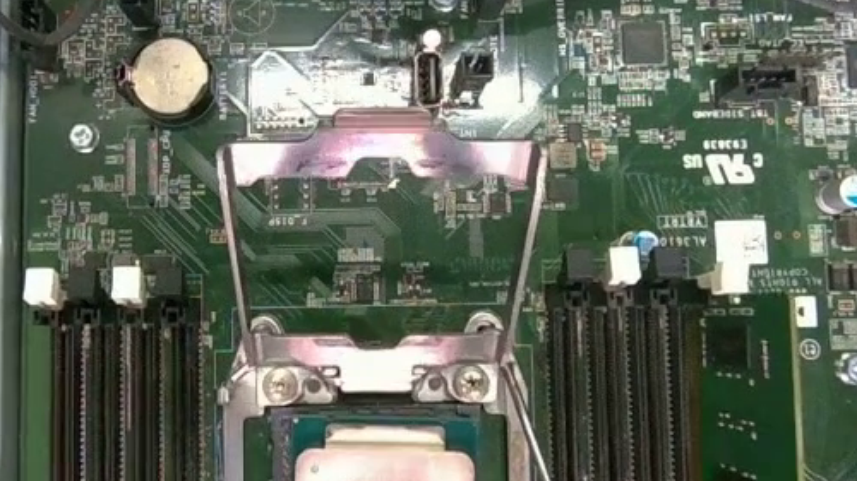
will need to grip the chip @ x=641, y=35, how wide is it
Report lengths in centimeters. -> 1.2
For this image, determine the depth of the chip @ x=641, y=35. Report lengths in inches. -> 6.9
